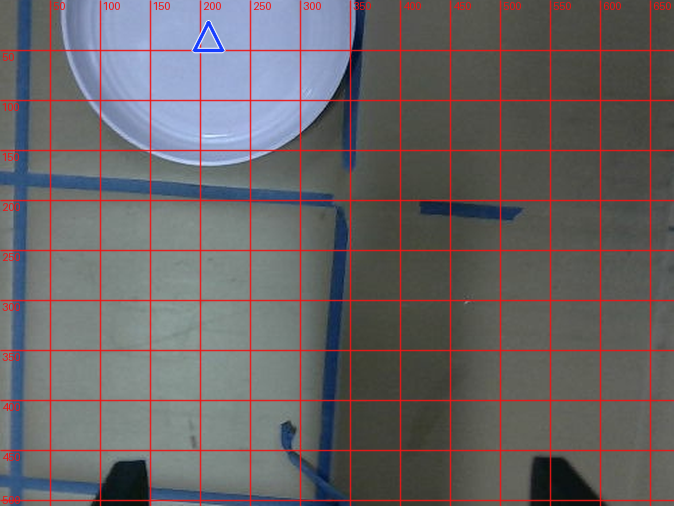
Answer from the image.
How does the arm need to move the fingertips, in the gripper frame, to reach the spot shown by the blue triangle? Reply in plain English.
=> Reaching the spot shown by the blue triangle means the fingers travel 7 cm left, 17 cm up and 30 cm forward.
